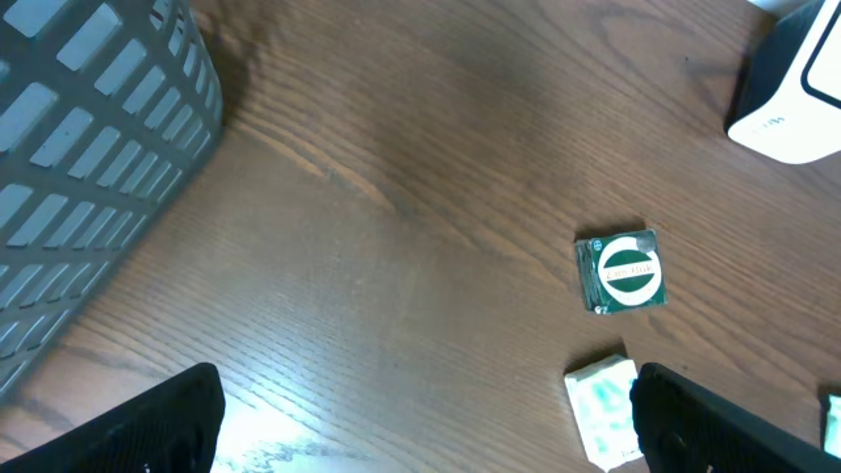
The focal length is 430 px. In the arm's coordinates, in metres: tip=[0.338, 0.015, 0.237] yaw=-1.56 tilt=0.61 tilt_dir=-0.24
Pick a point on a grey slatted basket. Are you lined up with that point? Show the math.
Grey slatted basket: at (112, 91)
Where the gripper would land if lowered vertically: (366, 321)
Offset right in the image ~ -0.115 m
Offset up in the image ~ 0.102 m
Image right, in the arm's axes = (cos(yaw), sin(yaw)) = (cos(-1.56), sin(-1.56)) = (0.011, -1.000)
Image up, in the arm's axes = (-sin(yaw), cos(yaw)) = (1.000, 0.011)
Move = offset right * image right + offset up * image up = -0.115 * (0.011, -1.000) + 0.102 * (1.000, 0.011) = (0.101, 0.116) m
Target = tip + move = (0.338, 0.015) + (0.101, 0.116) = (0.439, 0.131) m
Distance to move = sqrt(0.101**2 + 0.116**2) = 0.154 m
Lined up (within 0.02 m)? 0.154 >= 0.02, so no
